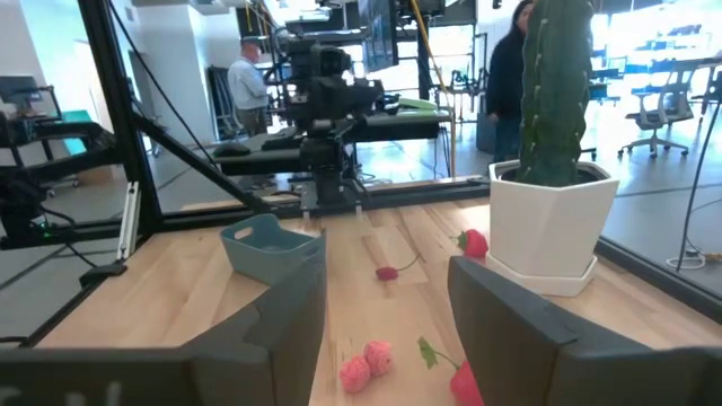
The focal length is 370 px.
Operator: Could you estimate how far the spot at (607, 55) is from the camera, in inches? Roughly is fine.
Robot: It's 162 inches away.
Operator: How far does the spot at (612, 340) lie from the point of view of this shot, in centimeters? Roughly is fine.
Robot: Roughly 6 centimeters.
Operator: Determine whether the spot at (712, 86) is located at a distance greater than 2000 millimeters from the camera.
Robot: yes
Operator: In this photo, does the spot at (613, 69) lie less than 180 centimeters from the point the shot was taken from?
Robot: no
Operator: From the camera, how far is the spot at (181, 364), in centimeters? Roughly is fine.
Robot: The spot at (181, 364) sits about 3 centimeters away.
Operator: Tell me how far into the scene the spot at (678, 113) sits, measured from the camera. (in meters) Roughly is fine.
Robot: I'd say 3.58 meters.
